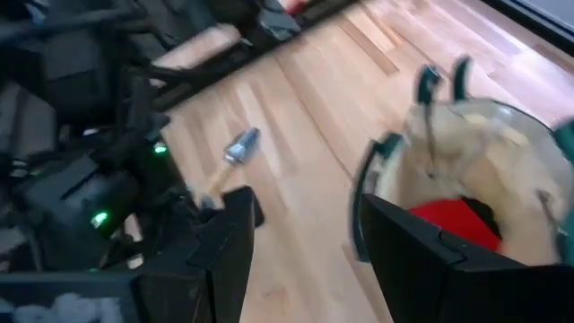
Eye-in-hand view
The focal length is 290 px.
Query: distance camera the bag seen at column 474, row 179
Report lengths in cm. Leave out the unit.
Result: 33.3
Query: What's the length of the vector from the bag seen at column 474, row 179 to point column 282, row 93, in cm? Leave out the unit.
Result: 33.6
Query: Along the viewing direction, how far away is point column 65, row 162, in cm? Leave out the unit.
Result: 21.2
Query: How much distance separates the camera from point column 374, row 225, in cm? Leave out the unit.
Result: 9.3
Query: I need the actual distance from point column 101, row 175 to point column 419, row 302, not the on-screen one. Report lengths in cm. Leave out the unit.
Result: 22.9
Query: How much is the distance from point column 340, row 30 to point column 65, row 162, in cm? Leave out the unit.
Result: 51.3
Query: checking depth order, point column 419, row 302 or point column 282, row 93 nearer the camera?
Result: point column 419, row 302
